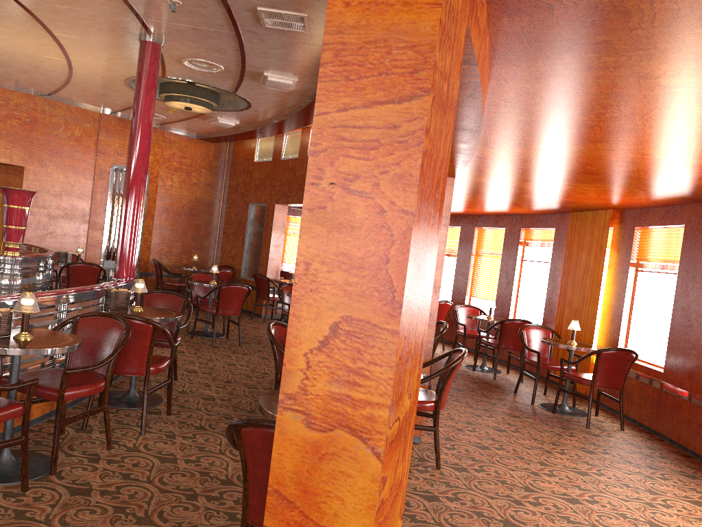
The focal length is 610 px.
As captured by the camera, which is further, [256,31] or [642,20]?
[256,31]

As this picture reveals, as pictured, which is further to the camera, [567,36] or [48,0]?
[48,0]

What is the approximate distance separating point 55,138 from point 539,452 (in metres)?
8.62

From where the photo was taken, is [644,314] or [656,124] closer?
[656,124]

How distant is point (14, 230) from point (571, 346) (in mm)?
6137

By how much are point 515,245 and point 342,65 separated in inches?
323

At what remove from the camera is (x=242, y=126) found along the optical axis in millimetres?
10062

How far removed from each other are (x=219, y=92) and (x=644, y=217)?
586 centimetres

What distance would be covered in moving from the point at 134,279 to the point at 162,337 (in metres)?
1.00

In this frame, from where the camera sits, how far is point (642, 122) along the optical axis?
313cm

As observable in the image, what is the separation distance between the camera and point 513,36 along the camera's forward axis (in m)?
2.20

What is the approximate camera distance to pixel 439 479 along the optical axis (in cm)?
397

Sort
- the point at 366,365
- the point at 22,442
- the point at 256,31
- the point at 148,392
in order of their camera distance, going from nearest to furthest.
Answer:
1. the point at 366,365
2. the point at 22,442
3. the point at 148,392
4. the point at 256,31

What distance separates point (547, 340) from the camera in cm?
650

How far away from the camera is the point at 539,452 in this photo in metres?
4.84

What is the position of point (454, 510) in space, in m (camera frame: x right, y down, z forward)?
(0.60, 1.37, 3.51)

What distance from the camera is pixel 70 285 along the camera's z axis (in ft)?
26.3

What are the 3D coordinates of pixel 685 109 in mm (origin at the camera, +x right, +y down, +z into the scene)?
(1548, -750, 2810)

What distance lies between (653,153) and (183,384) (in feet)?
13.9

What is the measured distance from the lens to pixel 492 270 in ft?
32.1

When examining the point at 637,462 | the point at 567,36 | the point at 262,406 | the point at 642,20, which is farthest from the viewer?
the point at 637,462

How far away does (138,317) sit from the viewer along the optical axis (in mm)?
3972

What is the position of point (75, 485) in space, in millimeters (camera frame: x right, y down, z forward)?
(-1454, 1124, 3203)
